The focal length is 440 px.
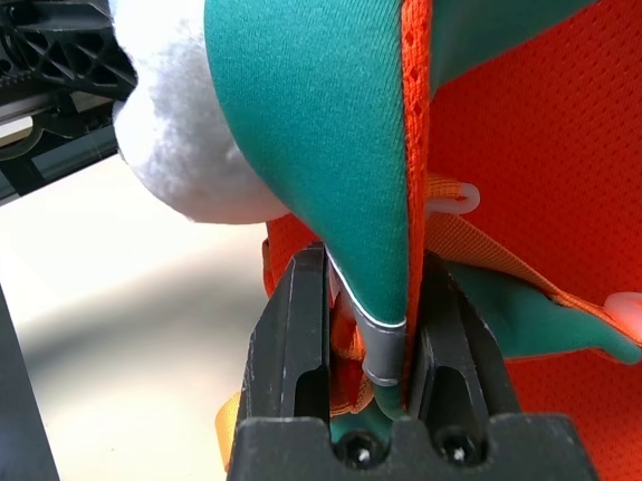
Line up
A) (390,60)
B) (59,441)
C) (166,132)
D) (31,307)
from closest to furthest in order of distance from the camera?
(390,60)
(166,132)
(59,441)
(31,307)

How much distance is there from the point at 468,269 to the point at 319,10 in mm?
93

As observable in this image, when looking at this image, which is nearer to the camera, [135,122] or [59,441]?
[135,122]

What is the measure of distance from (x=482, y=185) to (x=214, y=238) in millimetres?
342

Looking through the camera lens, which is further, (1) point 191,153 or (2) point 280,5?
(1) point 191,153

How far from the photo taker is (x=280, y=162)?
0.09m

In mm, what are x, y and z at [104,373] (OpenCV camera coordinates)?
(-161, 99, 328)

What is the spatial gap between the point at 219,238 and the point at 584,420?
357mm

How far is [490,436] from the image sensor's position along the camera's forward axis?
0.06m

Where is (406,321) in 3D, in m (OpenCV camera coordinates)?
(0.017, 0.016, 0.088)

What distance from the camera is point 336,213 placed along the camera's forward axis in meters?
0.08

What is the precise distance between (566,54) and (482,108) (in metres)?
0.03

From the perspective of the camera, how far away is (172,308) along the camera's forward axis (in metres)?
0.37

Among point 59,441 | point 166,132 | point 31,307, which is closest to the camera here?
point 166,132

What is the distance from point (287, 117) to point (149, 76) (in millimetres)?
43

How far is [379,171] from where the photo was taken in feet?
0.25

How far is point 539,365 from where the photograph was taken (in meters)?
0.16

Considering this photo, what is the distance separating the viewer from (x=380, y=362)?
92 mm

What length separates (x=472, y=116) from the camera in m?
0.14

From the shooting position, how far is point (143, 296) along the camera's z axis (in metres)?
0.40

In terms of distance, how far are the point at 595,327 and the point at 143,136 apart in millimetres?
136

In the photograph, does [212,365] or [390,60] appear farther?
[212,365]

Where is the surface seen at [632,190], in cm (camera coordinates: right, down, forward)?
(10.0, -1.6, 13.8)
